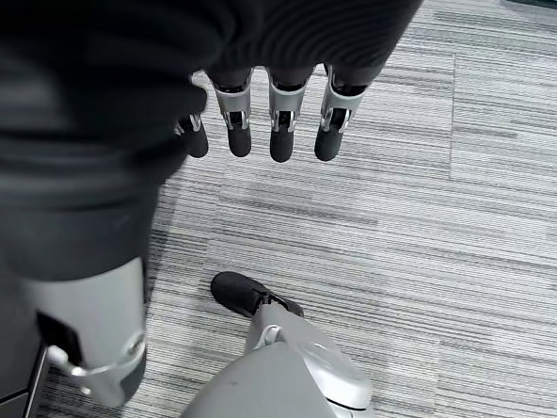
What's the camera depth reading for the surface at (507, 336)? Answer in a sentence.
In this image, the depth of the surface at (507, 336) is roughly 54.9 cm.

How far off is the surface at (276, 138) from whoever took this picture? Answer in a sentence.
The surface at (276, 138) is at a depth of 18.9 cm.

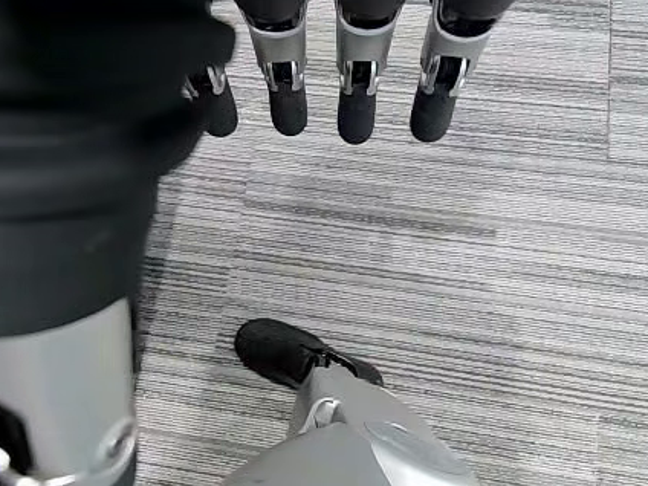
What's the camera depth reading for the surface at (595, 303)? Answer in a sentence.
In this image, the depth of the surface at (595, 303) is roughly 58.1 cm.

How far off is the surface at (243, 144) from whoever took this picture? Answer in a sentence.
The surface at (243, 144) is at a depth of 64.2 cm.

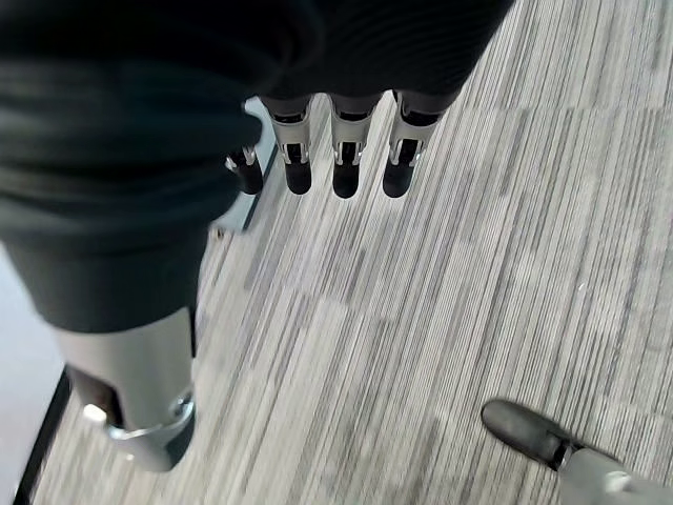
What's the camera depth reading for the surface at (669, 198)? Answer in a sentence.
In this image, the depth of the surface at (669, 198) is roughly 49.5 cm.

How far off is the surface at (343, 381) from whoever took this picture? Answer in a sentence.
The surface at (343, 381) is at a depth of 66.0 cm.

